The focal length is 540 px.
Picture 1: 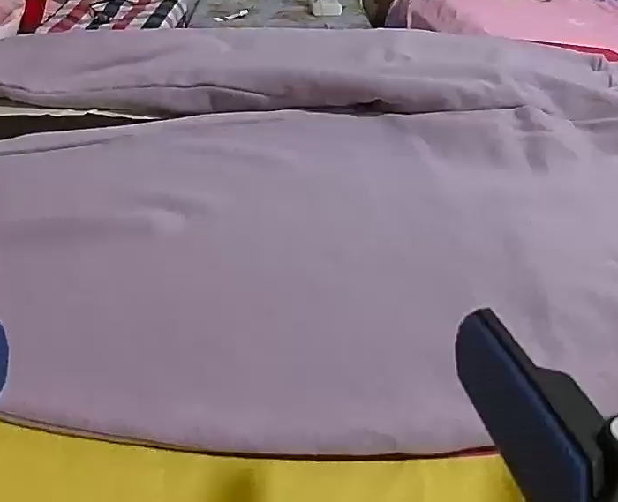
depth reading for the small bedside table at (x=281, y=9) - 1386 millimetres
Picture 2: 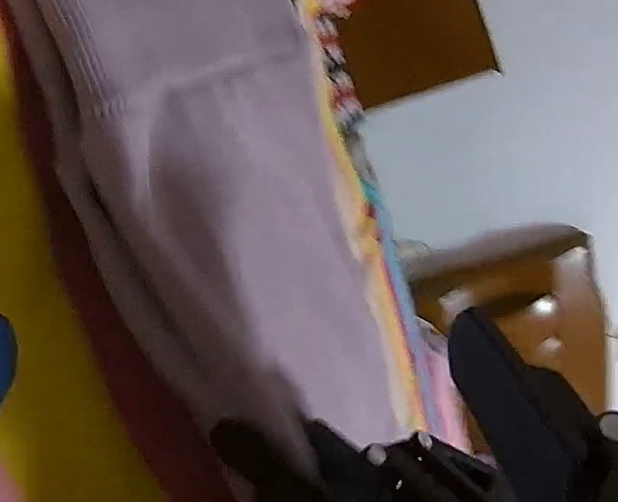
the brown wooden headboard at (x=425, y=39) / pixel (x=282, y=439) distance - 1545 millimetres
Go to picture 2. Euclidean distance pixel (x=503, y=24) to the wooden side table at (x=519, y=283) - 816 millimetres
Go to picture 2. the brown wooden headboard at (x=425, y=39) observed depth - 1498 millimetres
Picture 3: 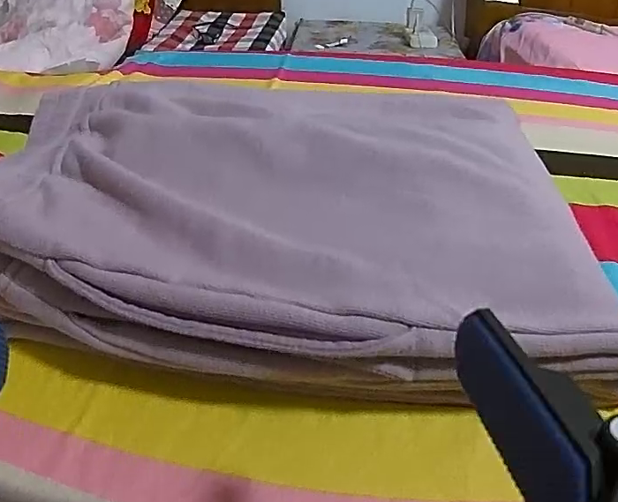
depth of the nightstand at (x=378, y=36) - 1471 millimetres
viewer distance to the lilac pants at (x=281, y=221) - 237 millimetres
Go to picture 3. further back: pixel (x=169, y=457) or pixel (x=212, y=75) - pixel (x=212, y=75)
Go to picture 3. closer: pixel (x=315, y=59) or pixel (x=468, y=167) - pixel (x=468, y=167)
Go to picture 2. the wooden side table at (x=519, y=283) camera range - 1702 millimetres
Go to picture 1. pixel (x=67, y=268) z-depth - 242 millimetres
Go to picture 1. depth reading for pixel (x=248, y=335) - 221 millimetres
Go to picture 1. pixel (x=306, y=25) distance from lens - 1264 millimetres
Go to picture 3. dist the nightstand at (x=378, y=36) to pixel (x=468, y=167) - 1333 millimetres
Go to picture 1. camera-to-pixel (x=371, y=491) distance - 169 millimetres
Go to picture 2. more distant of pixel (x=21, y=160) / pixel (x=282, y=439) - pixel (x=282, y=439)
